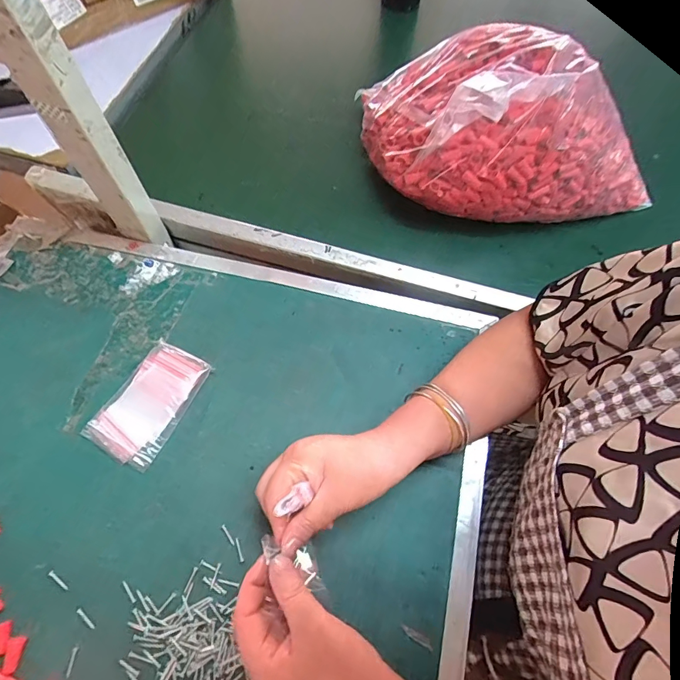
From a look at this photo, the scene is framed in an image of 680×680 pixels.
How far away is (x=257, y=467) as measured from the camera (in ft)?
1.307

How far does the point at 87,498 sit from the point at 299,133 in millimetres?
499

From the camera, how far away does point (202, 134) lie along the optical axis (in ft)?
2.197

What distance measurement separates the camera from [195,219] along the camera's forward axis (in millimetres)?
506

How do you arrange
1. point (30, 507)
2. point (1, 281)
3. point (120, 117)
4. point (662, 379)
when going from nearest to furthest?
point (662, 379)
point (30, 507)
point (1, 281)
point (120, 117)

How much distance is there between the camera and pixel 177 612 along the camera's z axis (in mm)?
345

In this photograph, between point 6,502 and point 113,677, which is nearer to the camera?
point 113,677

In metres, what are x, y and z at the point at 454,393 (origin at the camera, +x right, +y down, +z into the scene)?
(0.100, 0.046, 0.362)

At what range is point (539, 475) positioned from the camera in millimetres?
295

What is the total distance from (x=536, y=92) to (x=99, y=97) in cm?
69.4

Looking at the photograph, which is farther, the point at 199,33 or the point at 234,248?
the point at 199,33

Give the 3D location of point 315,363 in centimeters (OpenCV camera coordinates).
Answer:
(-2.7, 2.5, 44.3)

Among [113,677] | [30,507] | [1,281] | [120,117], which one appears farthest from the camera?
[120,117]

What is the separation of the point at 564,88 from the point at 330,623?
0.494 meters

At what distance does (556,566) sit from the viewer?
0.259 m

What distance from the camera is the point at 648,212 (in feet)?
1.774

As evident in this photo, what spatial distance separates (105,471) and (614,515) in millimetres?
408

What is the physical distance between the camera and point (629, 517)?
226 millimetres

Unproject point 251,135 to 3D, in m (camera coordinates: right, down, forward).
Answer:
(-0.134, -0.307, 0.626)

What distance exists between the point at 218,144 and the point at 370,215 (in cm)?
30.7

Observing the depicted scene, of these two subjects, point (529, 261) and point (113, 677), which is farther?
point (529, 261)

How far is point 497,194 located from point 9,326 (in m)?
0.557

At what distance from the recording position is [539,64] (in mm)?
440
